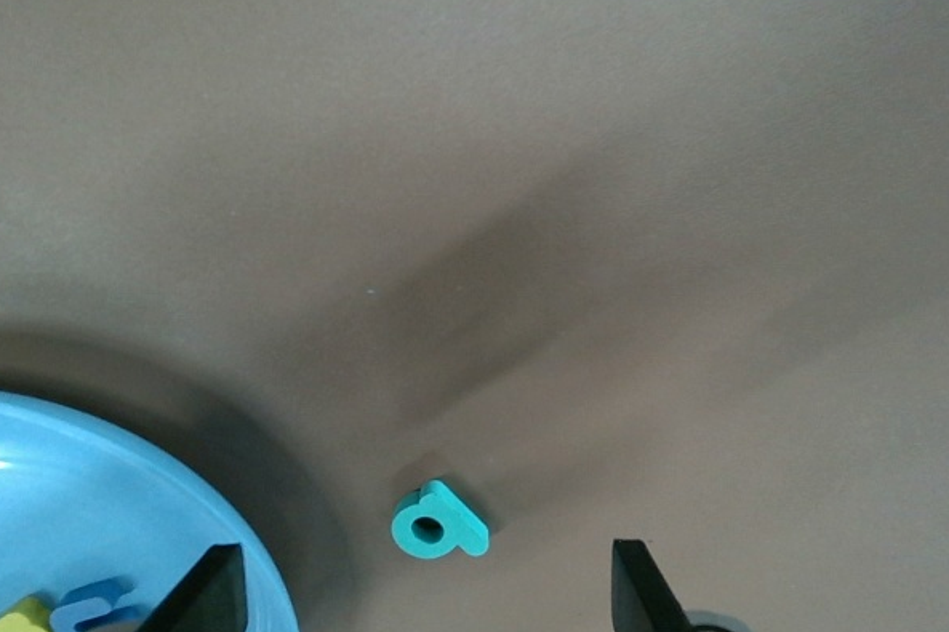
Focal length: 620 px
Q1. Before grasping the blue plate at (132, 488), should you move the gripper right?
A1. No

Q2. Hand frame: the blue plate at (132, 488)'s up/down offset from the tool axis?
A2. A correction of 0.003 m up.

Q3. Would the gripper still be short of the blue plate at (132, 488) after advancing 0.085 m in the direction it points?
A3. No

